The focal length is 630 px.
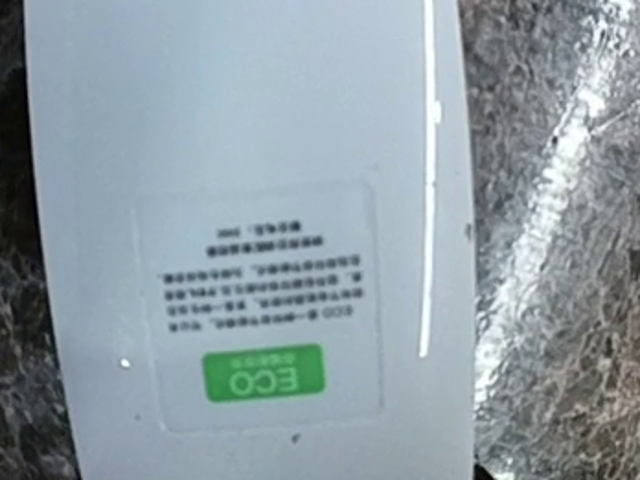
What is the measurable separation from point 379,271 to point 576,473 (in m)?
0.063

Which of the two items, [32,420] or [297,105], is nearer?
[297,105]

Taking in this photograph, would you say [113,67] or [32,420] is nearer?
[113,67]

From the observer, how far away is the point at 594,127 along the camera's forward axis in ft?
0.305

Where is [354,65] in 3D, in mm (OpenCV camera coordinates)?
(4, -20, 71)

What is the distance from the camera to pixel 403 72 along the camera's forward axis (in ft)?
0.234

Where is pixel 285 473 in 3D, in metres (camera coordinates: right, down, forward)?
(-0.004, 0.031, 0.079)

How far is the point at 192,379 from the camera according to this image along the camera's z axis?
0.076 metres

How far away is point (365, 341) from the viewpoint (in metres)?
0.077

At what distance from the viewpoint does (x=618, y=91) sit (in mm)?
92

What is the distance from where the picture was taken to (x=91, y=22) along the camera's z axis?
2.64 inches

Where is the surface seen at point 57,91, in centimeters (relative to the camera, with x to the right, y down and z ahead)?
(-3.1, -1.7, 6.8)

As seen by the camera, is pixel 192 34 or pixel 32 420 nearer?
pixel 192 34

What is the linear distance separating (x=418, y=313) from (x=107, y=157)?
0.137ft

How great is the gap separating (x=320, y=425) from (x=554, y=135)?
0.181 ft

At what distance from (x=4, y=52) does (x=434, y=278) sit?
70 millimetres

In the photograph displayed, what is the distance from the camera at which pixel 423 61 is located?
0.234 feet

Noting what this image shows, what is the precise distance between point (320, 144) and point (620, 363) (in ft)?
0.223

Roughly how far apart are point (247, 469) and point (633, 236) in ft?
0.231

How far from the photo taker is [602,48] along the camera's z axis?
91 mm

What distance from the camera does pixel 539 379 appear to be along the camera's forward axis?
100mm
